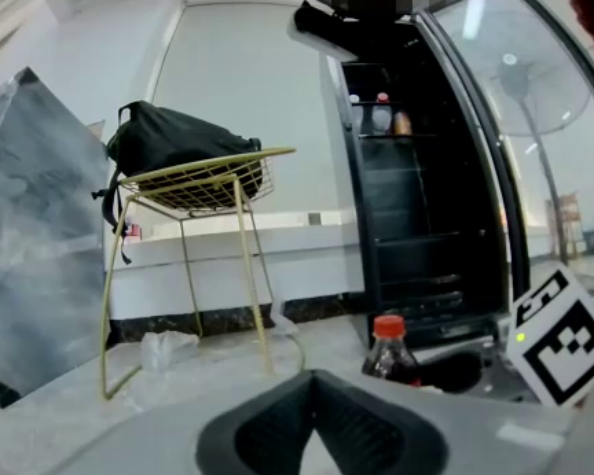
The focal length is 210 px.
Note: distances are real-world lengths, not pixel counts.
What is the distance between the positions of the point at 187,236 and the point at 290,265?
0.414m

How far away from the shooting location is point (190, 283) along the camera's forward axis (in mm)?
707

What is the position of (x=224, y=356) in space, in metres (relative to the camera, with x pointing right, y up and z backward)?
(-0.203, -0.322, -0.492)

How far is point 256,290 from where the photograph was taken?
2.479 ft

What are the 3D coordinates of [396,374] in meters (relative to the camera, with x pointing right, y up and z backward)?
(0.093, -0.125, -0.153)

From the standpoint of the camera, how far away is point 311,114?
3.901 feet

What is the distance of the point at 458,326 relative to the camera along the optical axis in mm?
365

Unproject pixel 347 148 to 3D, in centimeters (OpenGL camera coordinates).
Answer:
(11.3, 20.7, -45.9)

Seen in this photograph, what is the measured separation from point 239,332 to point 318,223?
633mm

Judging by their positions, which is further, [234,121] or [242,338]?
[234,121]

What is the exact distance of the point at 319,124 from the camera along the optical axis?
3.881 ft

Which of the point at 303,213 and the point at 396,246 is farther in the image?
the point at 303,213

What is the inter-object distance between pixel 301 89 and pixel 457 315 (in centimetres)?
145.7

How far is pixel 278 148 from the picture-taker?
1.579ft

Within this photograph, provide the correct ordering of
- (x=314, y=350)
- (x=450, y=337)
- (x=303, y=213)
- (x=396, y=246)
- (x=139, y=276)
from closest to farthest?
(x=450, y=337) < (x=314, y=350) < (x=396, y=246) < (x=139, y=276) < (x=303, y=213)

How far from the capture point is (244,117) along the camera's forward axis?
3.618 ft

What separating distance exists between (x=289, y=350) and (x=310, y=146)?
1041 millimetres

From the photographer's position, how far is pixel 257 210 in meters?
0.995

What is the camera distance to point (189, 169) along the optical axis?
380 mm

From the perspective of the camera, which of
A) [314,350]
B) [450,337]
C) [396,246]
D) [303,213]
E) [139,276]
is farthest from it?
[303,213]

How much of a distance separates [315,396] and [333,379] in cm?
1.6

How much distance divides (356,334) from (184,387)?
0.479m
